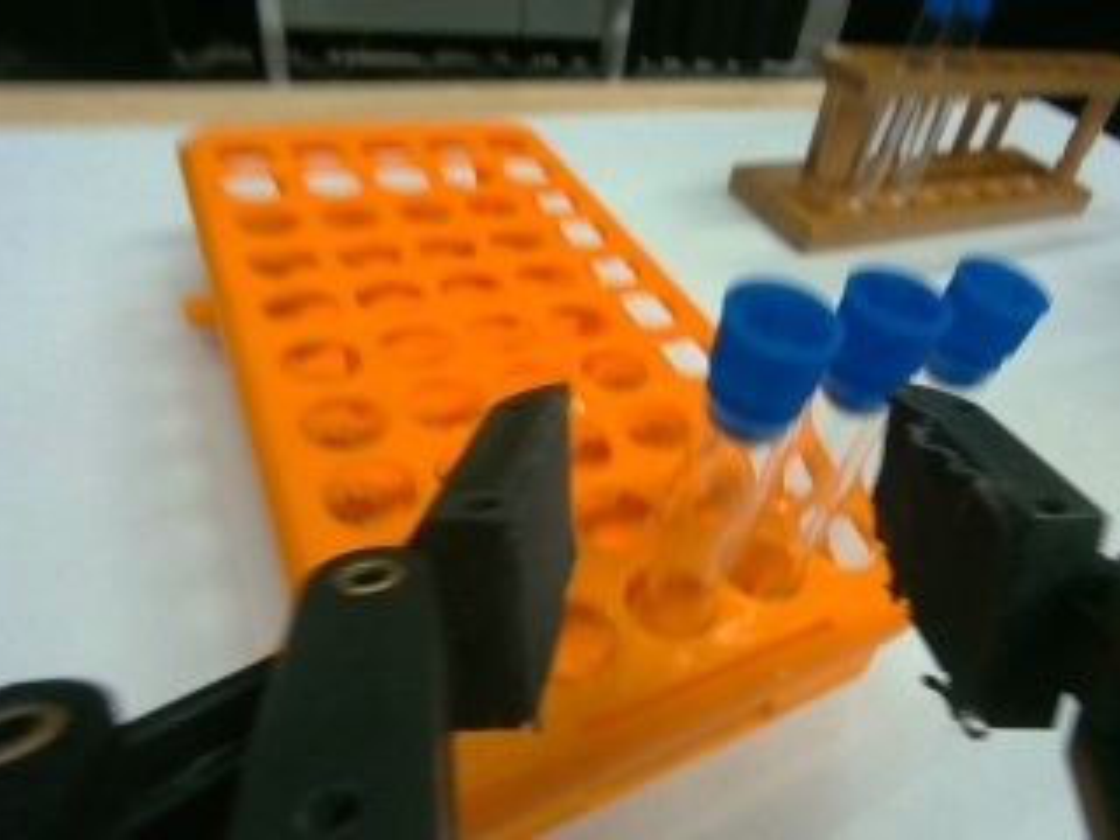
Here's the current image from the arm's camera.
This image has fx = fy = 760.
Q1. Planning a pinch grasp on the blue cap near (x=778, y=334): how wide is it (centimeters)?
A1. The estimated width of the blue cap near (x=778, y=334) is 1.4 centimetres.

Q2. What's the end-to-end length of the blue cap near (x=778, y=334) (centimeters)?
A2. In real life, the blue cap near (x=778, y=334) is about 2.2 centimetres long.

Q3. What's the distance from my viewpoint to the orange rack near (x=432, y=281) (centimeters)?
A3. In camera coordinates, the orange rack near (x=432, y=281) has a depth of 21.2 centimetres.

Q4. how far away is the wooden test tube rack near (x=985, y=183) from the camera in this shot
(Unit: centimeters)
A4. The wooden test tube rack near (x=985, y=183) appears at a camera distance of 44.9 centimetres.

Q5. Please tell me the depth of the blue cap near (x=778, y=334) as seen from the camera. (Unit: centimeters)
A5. The blue cap near (x=778, y=334) sits 10.4 centimetres from the camera.

